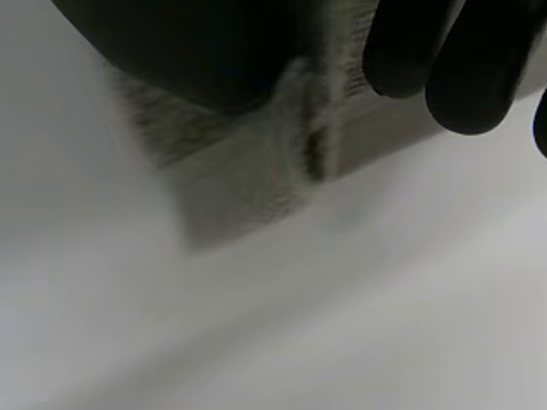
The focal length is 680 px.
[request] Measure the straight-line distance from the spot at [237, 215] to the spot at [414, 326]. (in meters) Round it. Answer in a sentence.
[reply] Measured in 3D, the distance from the spot at [237, 215] to the spot at [414, 326] is 0.07 meters.
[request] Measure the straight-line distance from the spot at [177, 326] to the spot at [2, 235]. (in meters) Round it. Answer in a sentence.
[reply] Measured in 3D, the distance from the spot at [177, 326] to the spot at [2, 235] is 0.05 meters.
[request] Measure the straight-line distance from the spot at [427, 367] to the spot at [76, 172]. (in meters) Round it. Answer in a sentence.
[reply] Measured in 3D, the distance from the spot at [427, 367] to the spot at [76, 172] is 0.13 meters.
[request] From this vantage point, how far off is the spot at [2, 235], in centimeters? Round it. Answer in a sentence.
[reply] From where the picture was taken, the spot at [2, 235] is about 18 centimeters away.
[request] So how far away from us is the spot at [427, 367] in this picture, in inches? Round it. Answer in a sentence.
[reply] In camera coordinates, the spot at [427, 367] has a depth of 9 inches.
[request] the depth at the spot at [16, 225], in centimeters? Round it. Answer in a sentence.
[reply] The spot at [16, 225] lies at roughly 18 centimeters from the camera.
